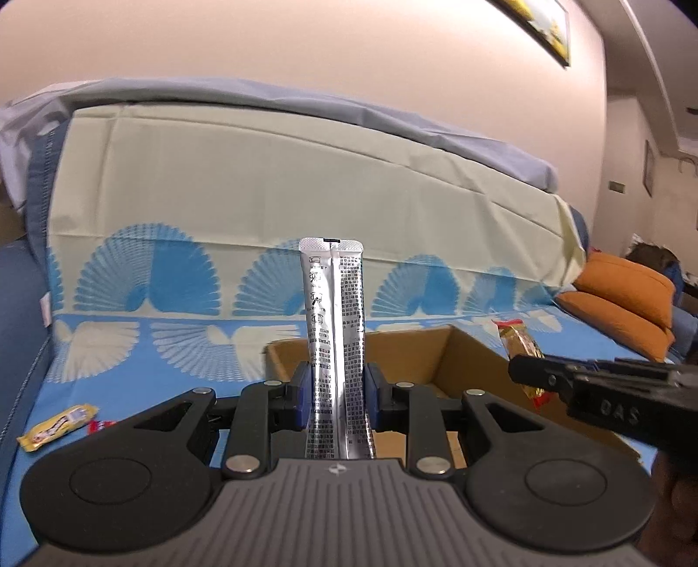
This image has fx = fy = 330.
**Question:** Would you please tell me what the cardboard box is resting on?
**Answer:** A blue patterned cloth.

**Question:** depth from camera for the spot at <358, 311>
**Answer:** 16.8 centimeters

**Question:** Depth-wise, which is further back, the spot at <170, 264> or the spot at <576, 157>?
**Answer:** The spot at <576, 157>

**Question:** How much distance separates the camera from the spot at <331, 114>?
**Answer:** 60.8 centimeters

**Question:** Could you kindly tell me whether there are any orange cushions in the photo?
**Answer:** Yes, there are orange cushions on the right.

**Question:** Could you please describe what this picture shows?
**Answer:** A black gripper holds up a slim, shiny packet in front of an open box on a patterned cloth, with another gripper holding a small wrapped item at the right.

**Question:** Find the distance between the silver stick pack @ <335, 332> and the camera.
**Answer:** 16.3 centimeters

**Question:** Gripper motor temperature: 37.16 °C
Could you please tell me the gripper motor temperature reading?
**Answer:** 37.16 °C

